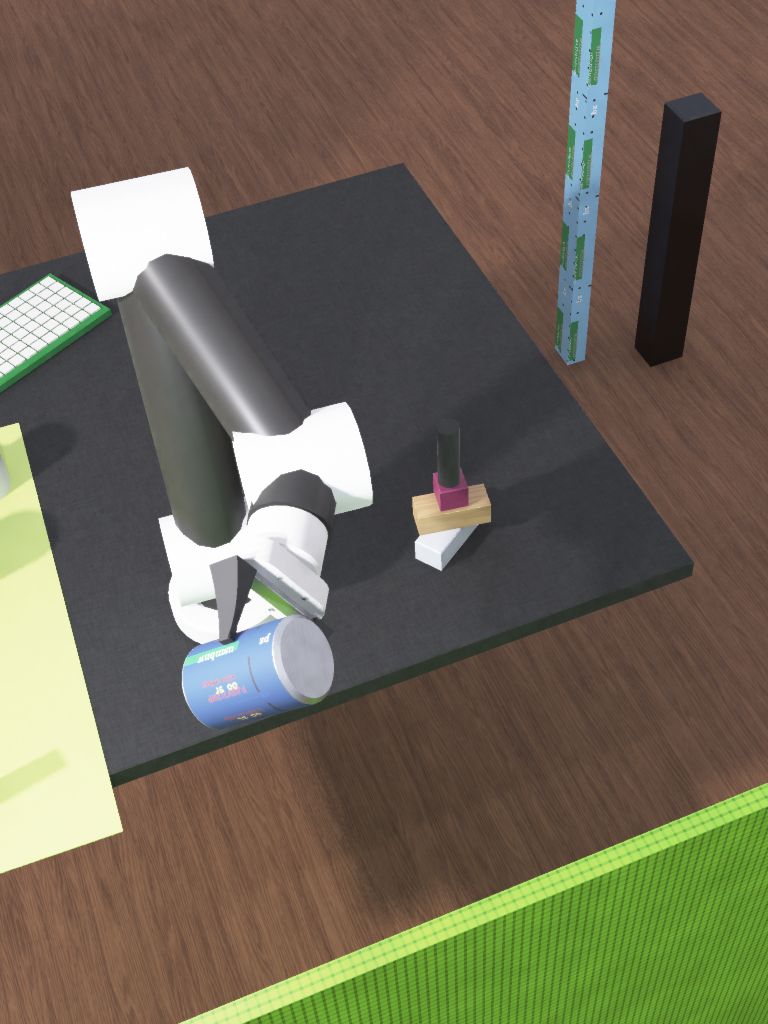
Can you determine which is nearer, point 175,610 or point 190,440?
point 190,440

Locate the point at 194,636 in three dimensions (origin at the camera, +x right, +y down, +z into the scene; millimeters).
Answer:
(-209, 138, 1459)

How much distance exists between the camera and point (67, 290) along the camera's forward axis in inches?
73.19

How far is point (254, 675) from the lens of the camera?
41.27 inches

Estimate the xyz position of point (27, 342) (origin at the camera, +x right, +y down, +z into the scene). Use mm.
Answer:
(-483, -230, 1790)

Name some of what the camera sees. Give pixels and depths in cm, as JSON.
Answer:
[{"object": "can", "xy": [258, 673], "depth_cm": 104.6}, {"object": "block", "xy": [453, 517], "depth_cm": 150.0}]

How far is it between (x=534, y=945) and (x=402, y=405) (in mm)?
740

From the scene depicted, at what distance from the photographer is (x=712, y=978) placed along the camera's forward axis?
1.47 metres

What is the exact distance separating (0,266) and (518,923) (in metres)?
2.63

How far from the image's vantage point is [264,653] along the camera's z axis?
1.04 m

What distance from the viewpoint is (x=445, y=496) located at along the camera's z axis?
1475 millimetres

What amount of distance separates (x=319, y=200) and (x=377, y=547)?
690mm

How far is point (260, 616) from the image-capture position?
1446 millimetres

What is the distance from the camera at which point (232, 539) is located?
1.39 metres

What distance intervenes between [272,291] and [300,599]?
820 millimetres

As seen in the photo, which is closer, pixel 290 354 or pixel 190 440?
pixel 190 440

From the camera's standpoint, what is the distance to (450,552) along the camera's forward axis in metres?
1.52
